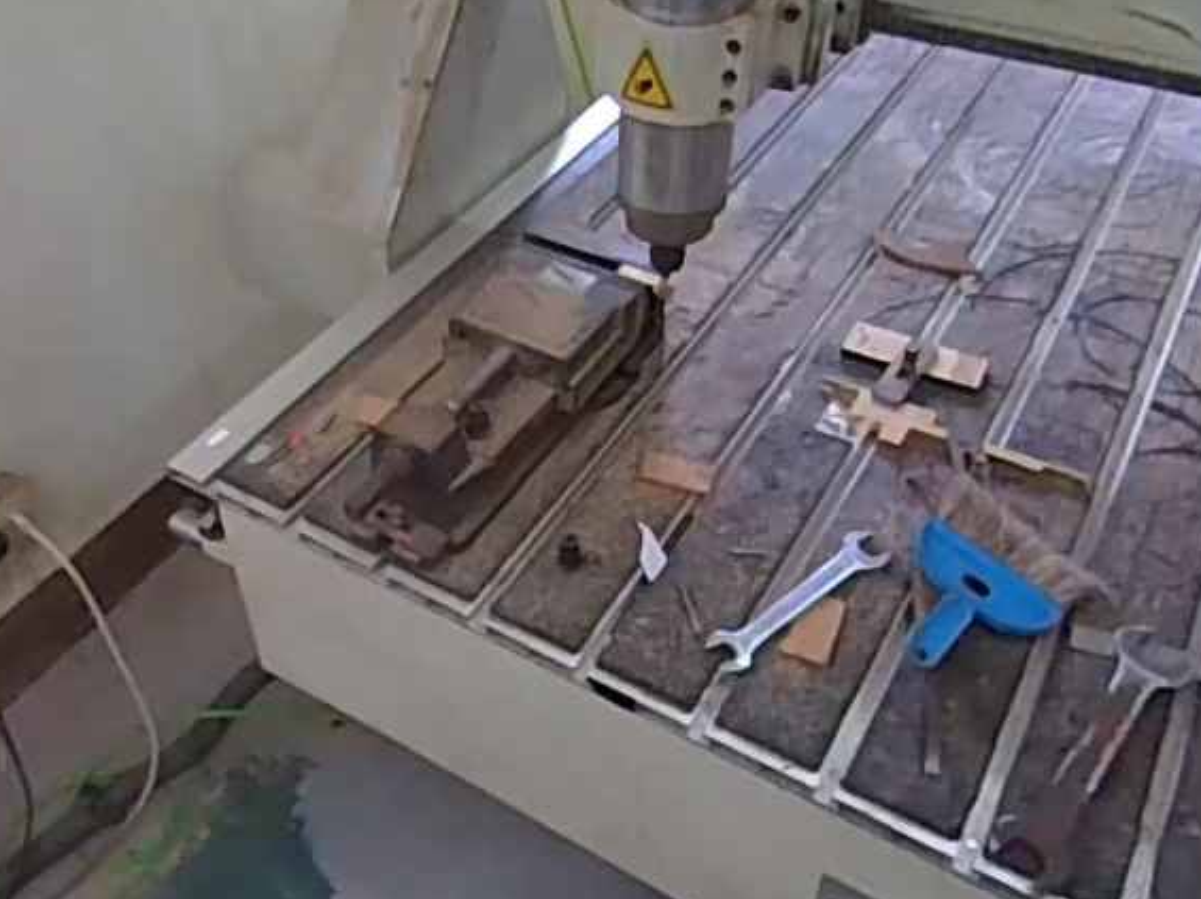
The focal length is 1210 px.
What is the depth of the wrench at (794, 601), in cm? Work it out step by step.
Edges: (722, 668), (882, 549)
Real size across the view ≈ 16.2 cm
Size in pixels = √((882 - 722)² + (668 - 549)²) = 199 px
Distance = focal length · real size / size in pixels = 1210 · 16.2 / 199 = 98.5 cm
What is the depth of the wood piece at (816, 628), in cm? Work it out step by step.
Edges: (833, 597), (810, 665)
Real size across the view ≈ 5.6 cm
Size in pixels = √((833 - 810)² + (665 - 597)²) = 72 px
Distance = focal length · real size / size in pixels = 1210 · 5.6 / 72 = 94.1 cm
